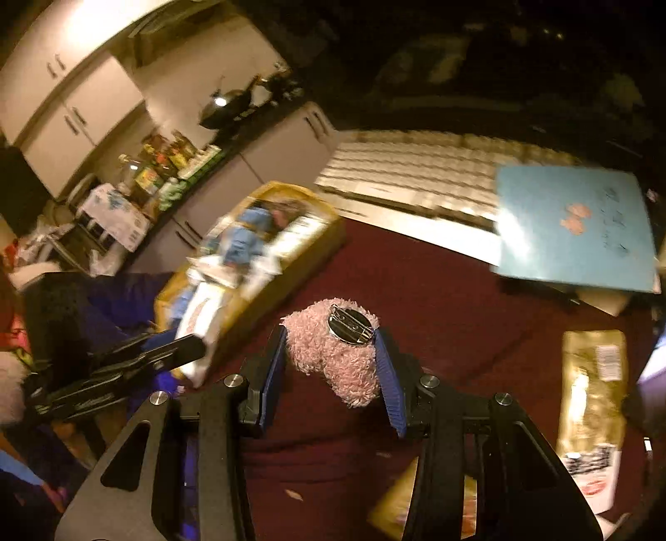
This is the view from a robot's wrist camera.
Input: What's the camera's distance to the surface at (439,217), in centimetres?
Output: Roughly 25.3 cm.
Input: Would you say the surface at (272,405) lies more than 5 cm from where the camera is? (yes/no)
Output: Yes.
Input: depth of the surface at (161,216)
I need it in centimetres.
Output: Roughly 82.1 cm.
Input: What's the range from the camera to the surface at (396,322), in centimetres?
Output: Roughly 21.8 cm.
